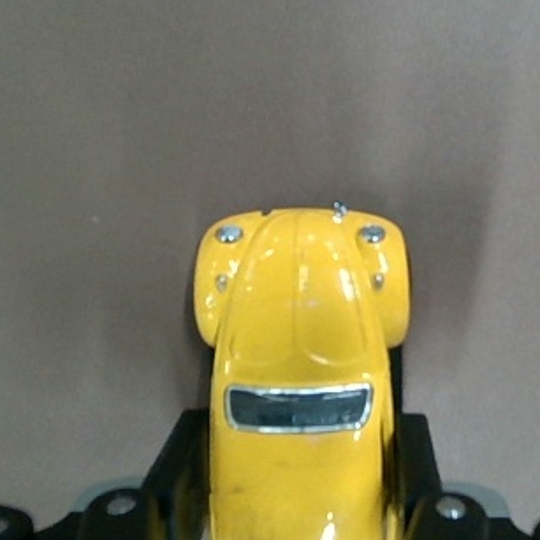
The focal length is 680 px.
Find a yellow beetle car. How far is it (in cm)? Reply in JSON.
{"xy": [299, 289], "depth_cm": 14.0}
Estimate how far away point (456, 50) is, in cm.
16.3
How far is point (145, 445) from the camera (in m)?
0.17
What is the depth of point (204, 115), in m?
0.16
